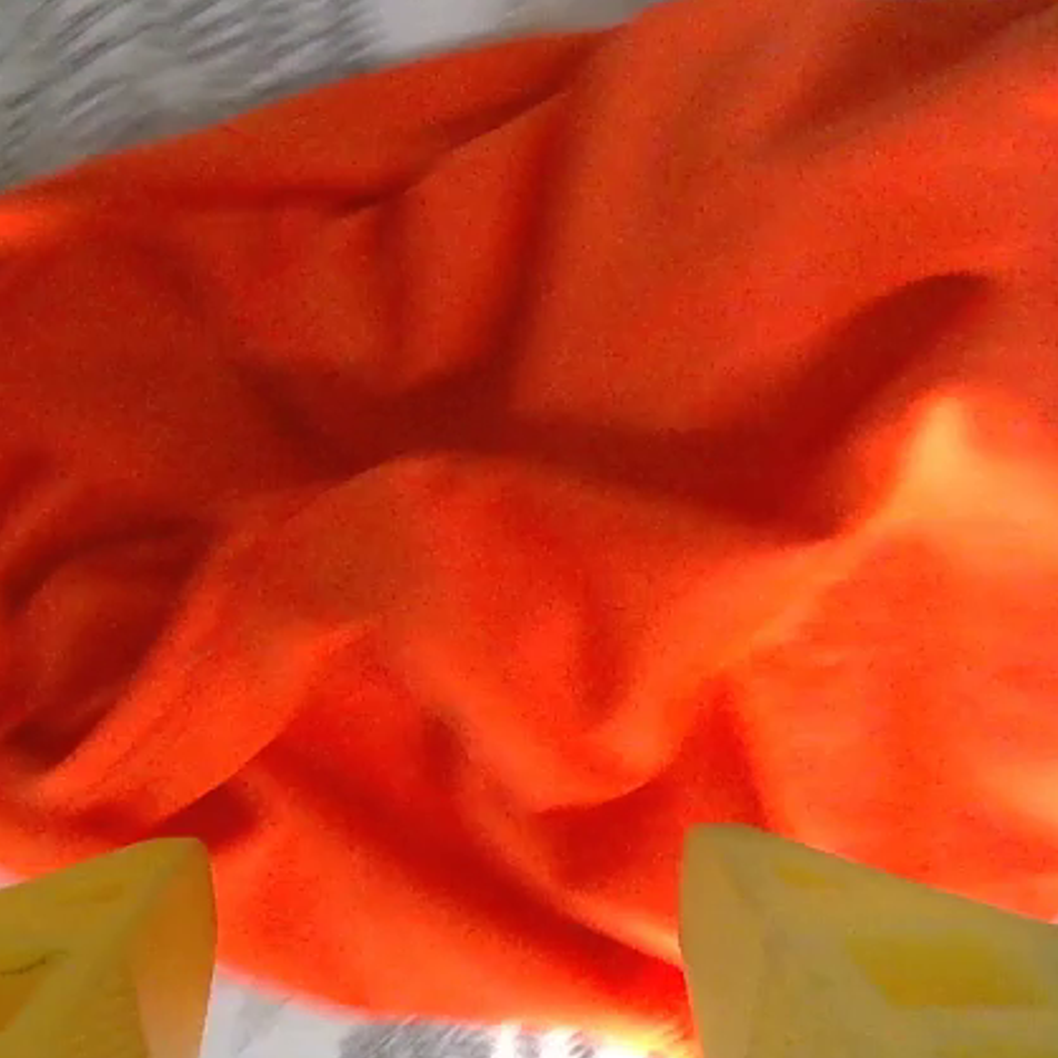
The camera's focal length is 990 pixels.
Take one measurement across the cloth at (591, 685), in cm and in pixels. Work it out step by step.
True span: about 21.9 cm
Opposite edges: (431, 62), (678, 1023)
Apparent span = sqrt((678 - 431)^2 + (1023 - 62)^2) = 992 px
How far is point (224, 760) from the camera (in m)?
0.177
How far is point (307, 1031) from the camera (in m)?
0.221
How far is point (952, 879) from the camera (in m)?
0.207
